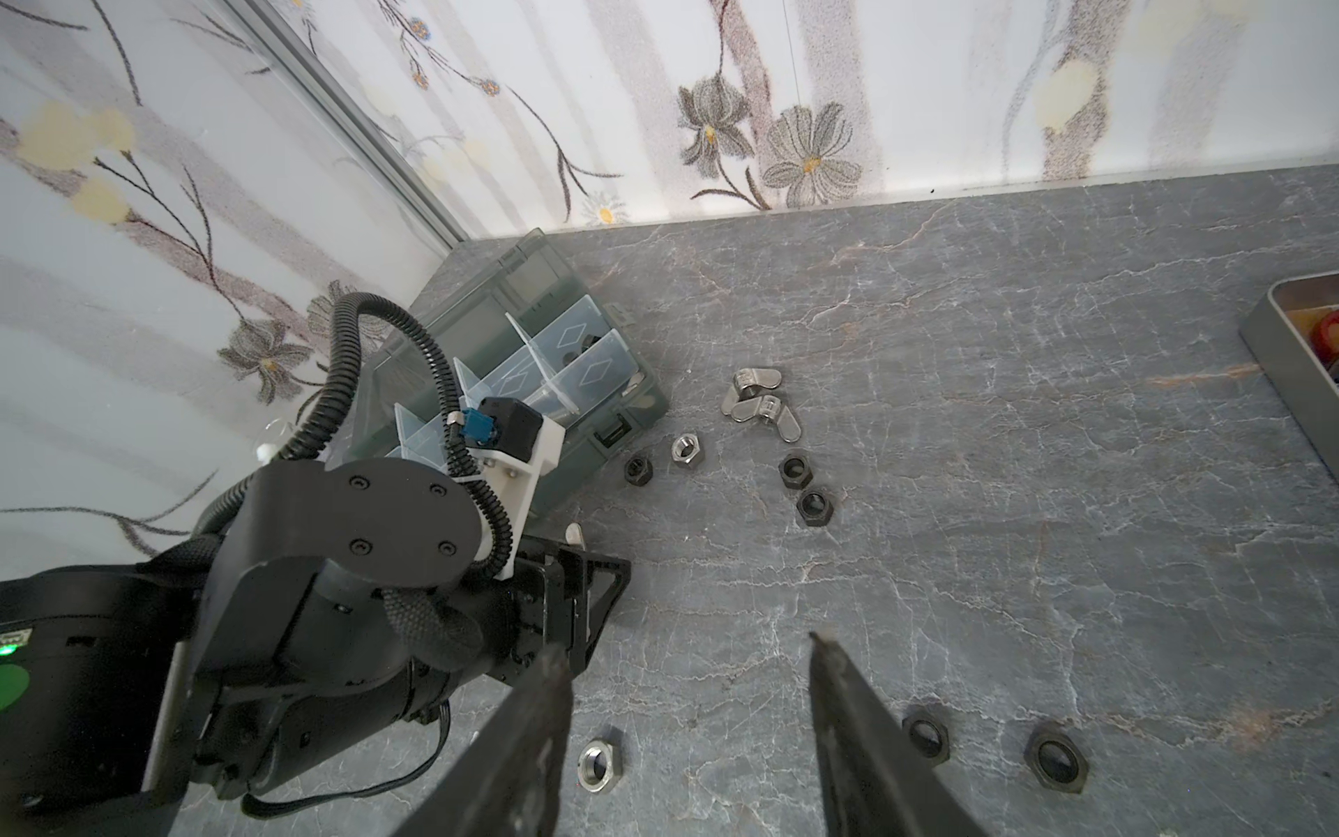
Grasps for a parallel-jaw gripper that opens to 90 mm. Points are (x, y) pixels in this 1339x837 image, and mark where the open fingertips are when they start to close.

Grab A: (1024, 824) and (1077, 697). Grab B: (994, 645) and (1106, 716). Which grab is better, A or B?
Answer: A

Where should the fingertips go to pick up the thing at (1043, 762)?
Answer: [[1034, 704], [1077, 827]]

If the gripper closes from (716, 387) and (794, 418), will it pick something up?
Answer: No

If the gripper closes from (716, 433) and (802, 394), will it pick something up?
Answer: Yes

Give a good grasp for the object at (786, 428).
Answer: [[723, 428], [794, 397]]

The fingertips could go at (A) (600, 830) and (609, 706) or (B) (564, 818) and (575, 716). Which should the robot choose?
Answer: A

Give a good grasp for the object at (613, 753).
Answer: [[598, 819], [605, 716]]

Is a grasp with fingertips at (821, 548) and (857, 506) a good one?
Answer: No

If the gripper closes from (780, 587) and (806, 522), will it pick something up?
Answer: No

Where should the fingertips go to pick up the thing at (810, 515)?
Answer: [[787, 522], [849, 499]]

